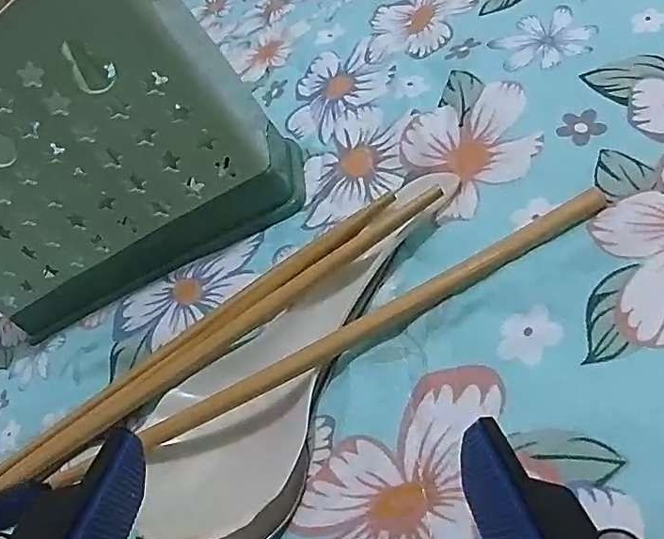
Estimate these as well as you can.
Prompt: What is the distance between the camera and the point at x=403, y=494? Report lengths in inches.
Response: 5.8 inches or so.

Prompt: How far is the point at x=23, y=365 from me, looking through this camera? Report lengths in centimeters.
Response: Roughly 28.1 centimeters from the viewpoint.

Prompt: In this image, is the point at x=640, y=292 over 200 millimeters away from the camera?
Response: no

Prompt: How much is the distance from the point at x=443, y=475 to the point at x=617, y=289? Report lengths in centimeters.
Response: About 7.2 centimeters.

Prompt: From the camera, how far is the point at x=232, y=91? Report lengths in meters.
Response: Approximately 0.231 meters.

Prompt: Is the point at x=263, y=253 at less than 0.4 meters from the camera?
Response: yes

